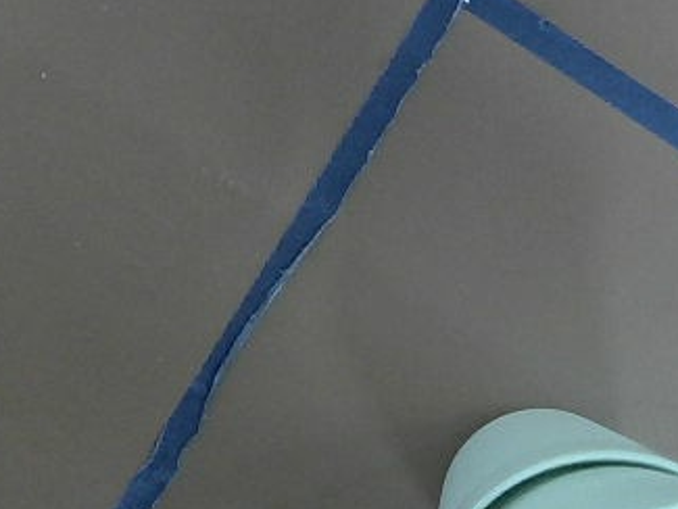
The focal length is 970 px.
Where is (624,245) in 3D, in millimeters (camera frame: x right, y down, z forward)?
(86, -3, 286)

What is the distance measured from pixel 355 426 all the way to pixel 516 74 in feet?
0.38

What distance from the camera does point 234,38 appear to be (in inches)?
11.27

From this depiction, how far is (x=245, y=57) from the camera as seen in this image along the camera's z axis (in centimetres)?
28.6

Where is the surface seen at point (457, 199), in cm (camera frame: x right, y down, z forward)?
(3.5, -1.6, 28.6)

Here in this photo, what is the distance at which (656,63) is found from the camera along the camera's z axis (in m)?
0.28

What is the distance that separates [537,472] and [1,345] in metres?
0.16

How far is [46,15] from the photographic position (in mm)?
289

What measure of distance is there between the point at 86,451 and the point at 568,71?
0.594 feet

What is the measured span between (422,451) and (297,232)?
0.08 m

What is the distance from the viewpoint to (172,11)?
287 millimetres

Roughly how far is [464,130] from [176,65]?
0.280ft

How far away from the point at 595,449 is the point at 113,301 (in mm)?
145

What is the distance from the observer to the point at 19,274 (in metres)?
0.29

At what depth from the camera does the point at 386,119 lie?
0.29 metres

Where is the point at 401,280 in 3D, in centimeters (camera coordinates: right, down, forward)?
(1.9, 0.8, 28.8)

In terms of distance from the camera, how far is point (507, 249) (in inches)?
11.30

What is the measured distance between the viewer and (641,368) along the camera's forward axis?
0.29 m
